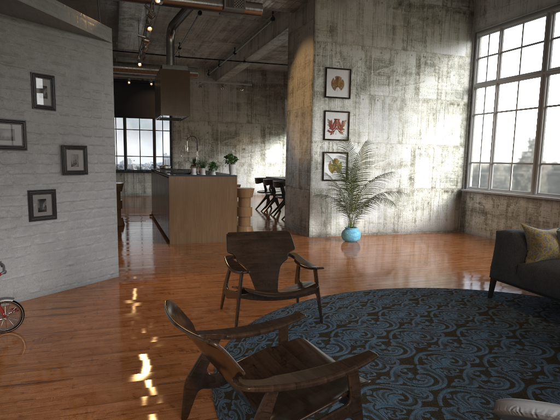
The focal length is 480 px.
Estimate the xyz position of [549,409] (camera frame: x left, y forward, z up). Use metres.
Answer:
(-0.72, 1.29, -0.49)

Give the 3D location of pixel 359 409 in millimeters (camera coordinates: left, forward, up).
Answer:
(-406, 2491, -944)

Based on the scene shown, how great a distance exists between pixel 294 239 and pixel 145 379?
6277mm

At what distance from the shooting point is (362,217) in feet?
33.6

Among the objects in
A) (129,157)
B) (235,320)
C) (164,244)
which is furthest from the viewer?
(129,157)

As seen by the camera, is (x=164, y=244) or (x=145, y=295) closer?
(x=145, y=295)

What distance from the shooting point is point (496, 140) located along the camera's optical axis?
10.0 metres

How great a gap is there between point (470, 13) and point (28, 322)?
1028 centimetres

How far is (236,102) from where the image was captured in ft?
66.3

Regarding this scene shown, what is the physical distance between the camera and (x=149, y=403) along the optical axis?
10.3ft

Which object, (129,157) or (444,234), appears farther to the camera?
(129,157)

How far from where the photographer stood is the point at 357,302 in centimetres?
540

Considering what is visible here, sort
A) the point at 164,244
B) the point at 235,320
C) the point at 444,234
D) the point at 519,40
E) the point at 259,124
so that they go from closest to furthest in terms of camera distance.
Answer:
the point at 235,320
the point at 164,244
the point at 519,40
the point at 444,234
the point at 259,124

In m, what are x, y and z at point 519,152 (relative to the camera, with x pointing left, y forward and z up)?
(-4.68, 9.46, 1.43)

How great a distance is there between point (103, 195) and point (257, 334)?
12.7 feet

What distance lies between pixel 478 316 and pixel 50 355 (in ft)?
13.2

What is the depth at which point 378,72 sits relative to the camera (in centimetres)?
990

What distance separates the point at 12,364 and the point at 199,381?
5.65 ft

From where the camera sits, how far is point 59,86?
5.41 m

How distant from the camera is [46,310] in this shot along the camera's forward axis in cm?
495

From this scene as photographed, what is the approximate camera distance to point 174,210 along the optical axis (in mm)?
8737

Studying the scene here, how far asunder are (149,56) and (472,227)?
13.4 meters

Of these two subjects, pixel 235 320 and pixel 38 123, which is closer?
pixel 235 320
